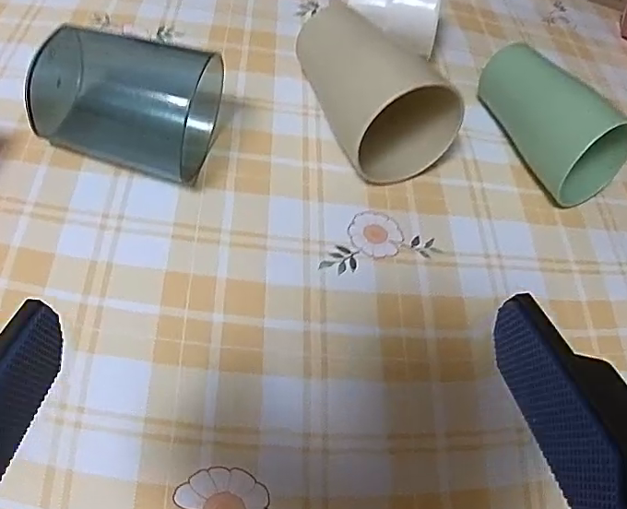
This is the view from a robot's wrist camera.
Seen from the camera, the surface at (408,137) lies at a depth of 13.4 inches.
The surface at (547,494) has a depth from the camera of 9.6 inches.
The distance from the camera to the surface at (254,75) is 14.2 inches.
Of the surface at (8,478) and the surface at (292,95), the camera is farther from the surface at (292,95).
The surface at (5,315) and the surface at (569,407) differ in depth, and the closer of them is the surface at (569,407).
